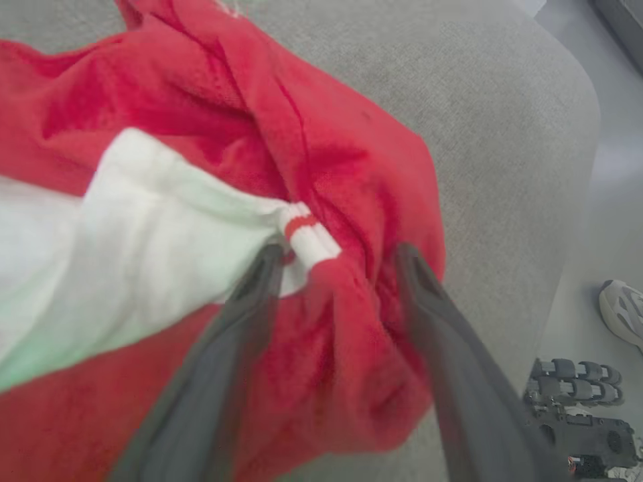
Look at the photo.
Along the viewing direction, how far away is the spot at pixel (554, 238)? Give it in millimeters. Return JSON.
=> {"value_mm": 191}
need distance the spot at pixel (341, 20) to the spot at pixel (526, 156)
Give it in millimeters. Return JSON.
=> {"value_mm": 152}
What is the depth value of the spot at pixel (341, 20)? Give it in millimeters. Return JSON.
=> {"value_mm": 202}
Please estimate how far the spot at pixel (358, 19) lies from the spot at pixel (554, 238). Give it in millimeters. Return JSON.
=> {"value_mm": 190}
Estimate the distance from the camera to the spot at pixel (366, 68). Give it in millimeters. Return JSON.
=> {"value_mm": 189}
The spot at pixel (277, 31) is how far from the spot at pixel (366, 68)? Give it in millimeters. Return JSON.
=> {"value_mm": 53}
